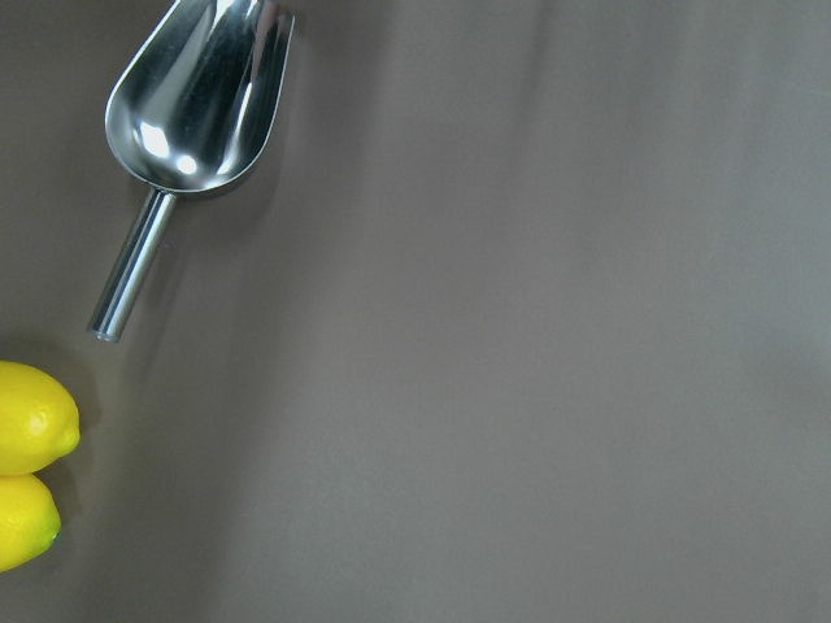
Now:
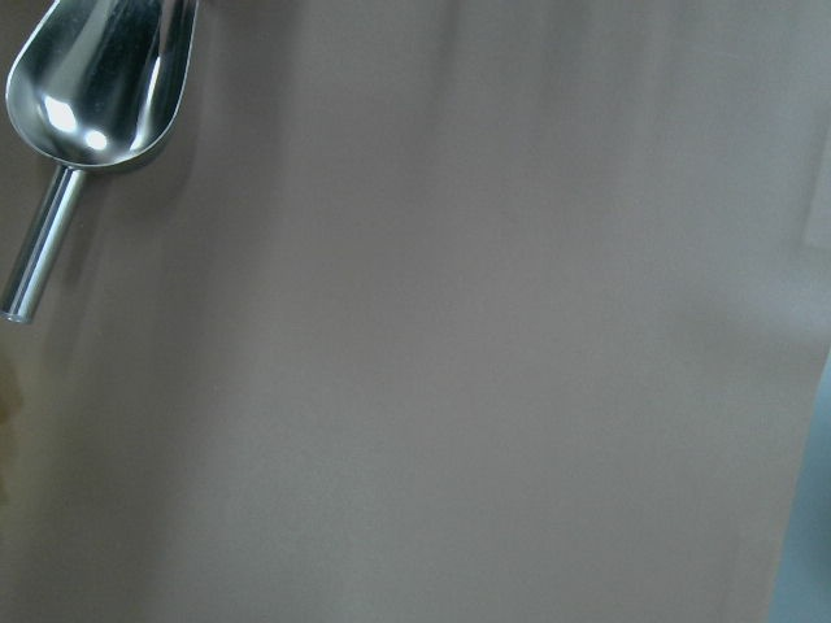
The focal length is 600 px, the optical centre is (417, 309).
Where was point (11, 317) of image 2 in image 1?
[99, 335]
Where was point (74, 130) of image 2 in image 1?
[167, 155]
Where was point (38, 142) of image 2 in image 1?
[133, 165]
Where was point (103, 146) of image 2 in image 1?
[193, 170]
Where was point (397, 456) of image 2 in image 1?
[464, 489]
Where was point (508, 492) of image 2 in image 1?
[576, 532]
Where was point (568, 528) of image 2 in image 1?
[636, 574]
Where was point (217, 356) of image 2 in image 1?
[290, 379]
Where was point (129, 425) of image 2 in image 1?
[201, 443]
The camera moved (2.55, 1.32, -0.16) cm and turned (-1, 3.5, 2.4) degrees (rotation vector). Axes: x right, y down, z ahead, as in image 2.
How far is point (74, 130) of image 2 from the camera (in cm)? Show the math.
Same point in image 1: (167, 155)
Lens distortion: small
With the camera's turn undone = (167, 155) rotated by (1, -3.5, -2.4) degrees = (115, 151)
Disparity in x = 115 − 74 = 41 px
Pixels from centre = 115 − 417 = -302 px
Depth = (focal length × move right − pixels from centre × move ahead) / disparity = (600 × 2.55 − (-302) × (-0.16)) / 41 = (1530 − 48.32) / 41 = 1481.68 / 41 = 36.1 cm
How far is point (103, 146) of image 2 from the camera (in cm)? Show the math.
Same point in image 1: (193, 170)
Lens distortion: small
With the camera's turn undone = (193, 170) rotated by (1, -3.5, -2.4) degrees = (143, 166)
Disparity in x = 143 − 103 = 40 px
Pixels from centre = 143 − 417 = -274 px
Depth = (focal length × move right − pixels from centre × move ahead) / disparity = (600 × 2.55 − (-274) × (-0.16)) / 40 = (1530 − 43.84) / 40 = 1486.16 / 40 = 37.2 cm
